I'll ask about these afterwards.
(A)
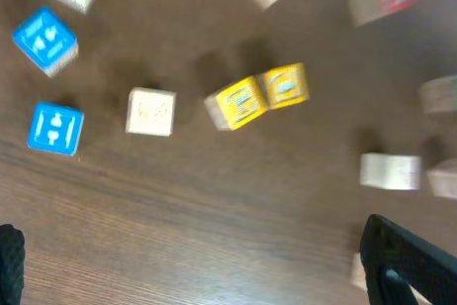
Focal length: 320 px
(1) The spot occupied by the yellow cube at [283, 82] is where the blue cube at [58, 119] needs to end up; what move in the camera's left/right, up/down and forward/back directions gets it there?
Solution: 165 mm right; 31 mm up; 43 mm forward
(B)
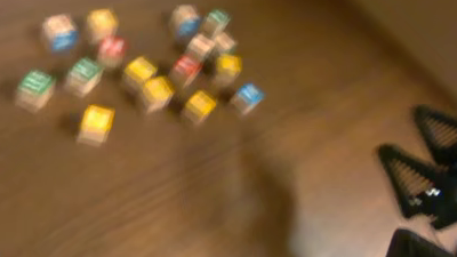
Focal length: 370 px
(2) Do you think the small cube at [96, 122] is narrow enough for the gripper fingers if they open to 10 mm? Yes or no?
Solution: no
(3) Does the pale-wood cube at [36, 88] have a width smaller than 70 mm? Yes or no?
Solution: yes
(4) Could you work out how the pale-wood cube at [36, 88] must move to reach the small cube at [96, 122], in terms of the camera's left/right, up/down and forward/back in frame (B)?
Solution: 74 mm right; 42 mm down; 1 mm forward
